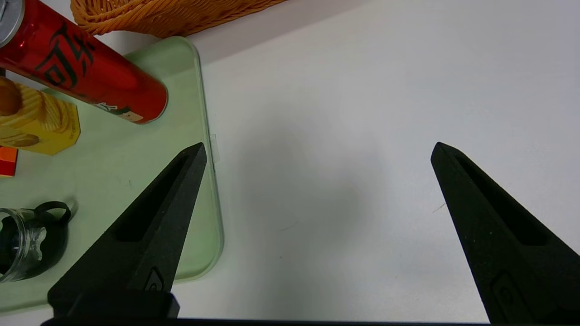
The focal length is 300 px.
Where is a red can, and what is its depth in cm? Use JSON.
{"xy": [51, 52], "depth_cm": 21.4}
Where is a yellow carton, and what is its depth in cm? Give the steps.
Position in the image: (39, 118)
Edges: (30, 150), (42, 92)
Size in pixels = sqrt((42 - 30)**2 + (150 - 92)**2) = 59 px
Physical size ~ 6.8 cm
Depth = focal length * physical size / size in pixels = 300 * 6.8 / 59 = 34.6 cm
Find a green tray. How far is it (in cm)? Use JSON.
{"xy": [97, 174], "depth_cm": 34.1}
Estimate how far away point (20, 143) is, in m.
0.320
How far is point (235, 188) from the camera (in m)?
0.295
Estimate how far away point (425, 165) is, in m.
0.253
